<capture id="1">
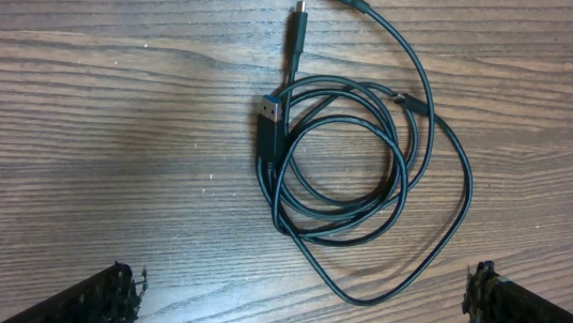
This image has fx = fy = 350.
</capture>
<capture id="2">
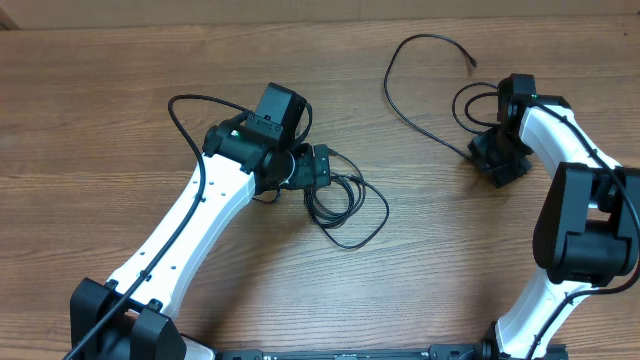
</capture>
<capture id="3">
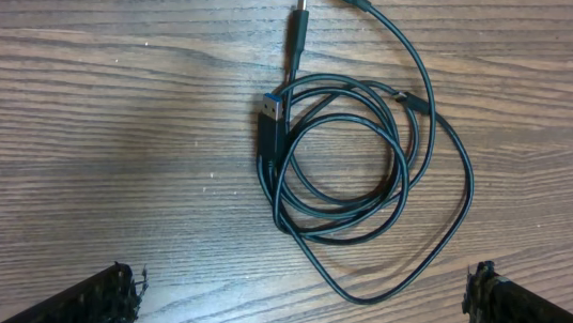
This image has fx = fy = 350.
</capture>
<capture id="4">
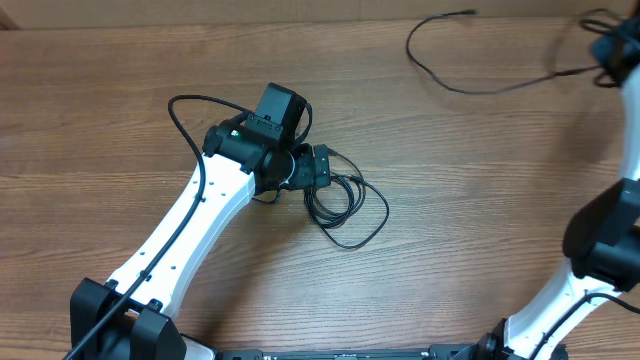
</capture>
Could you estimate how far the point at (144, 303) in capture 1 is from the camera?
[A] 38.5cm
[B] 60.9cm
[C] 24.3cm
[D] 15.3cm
[C]
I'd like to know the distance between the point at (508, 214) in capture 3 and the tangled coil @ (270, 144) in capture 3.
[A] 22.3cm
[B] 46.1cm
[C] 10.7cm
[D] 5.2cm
[A]
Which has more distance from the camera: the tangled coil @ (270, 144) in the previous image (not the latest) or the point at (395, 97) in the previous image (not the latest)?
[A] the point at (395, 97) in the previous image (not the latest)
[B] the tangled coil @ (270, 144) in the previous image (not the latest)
[A]
